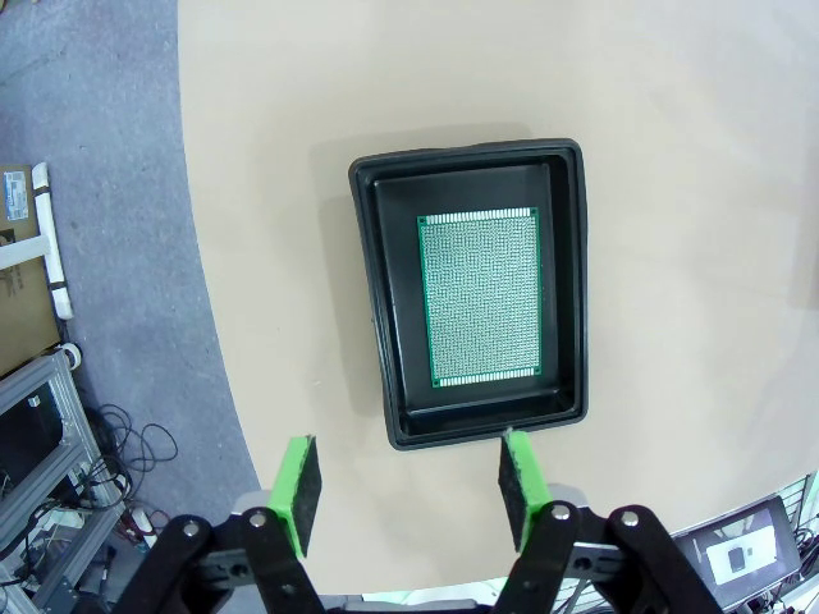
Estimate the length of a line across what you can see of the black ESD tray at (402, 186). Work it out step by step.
Physical size ≈ 13.3 cm
Edges: (371, 304), (586, 276)
Size in pixels = √((586 - 371)² + (304 - 276)²) = 217 px
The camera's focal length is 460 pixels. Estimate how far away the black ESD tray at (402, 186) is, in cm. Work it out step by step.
Distance = focal length · physical size / size in pixels = 460 · 13.3 / 217 = 28.2 cm
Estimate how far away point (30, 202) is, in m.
0.992
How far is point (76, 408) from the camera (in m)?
1.115
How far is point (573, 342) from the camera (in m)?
0.289
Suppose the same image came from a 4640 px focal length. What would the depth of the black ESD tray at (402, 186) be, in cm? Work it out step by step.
Distance = focal length · physical size / size in pixels = 4640 · 13.3 / 217 = 284.4 cm
